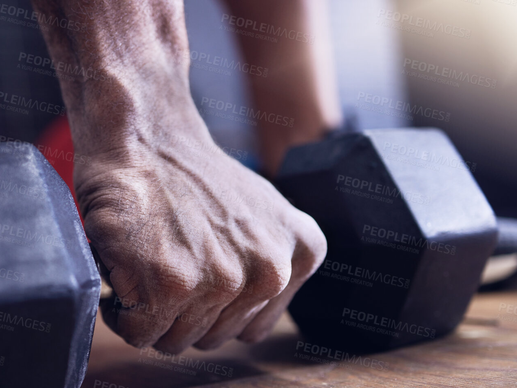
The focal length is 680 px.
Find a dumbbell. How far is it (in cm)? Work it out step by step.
Pixel: (387, 236)
Edge pixels: (387, 347), (389, 131)
Span in the image = √((389 − 387)² + (347 − 131)²) = 216 px
Physical span ≈ 14.5 cm
Distance = focal length × physical span ÷ span in the image = 680 × 14.5 ÷ 216 = 45.6 cm
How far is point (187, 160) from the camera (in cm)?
40.8
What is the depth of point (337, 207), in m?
0.457
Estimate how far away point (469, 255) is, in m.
0.457
